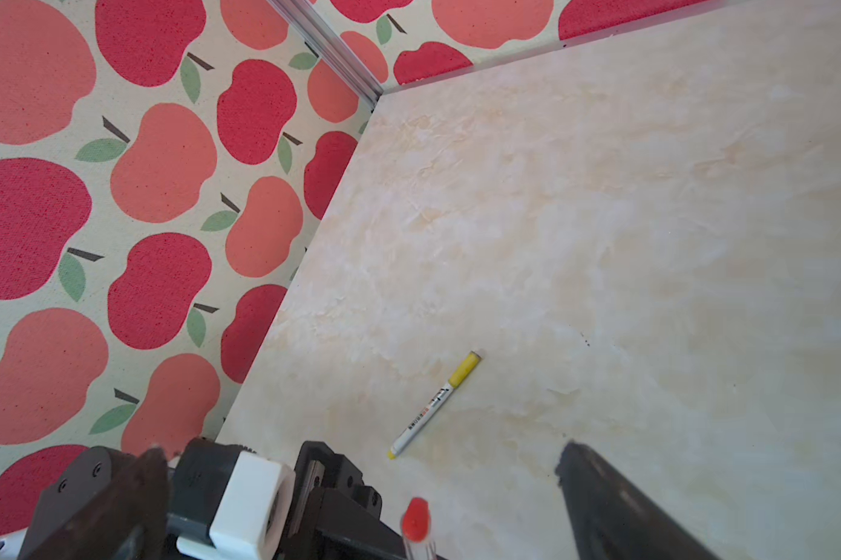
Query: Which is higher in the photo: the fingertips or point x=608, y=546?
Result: the fingertips
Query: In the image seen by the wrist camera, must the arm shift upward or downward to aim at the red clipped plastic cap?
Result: down
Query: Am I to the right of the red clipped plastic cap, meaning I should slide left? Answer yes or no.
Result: no
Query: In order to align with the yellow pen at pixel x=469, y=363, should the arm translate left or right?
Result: right
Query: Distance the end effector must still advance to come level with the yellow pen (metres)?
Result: 0.260
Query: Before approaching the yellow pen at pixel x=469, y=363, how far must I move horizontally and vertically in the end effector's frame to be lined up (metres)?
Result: right: 0.114, down: 0.214
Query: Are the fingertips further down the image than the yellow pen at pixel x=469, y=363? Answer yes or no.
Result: yes
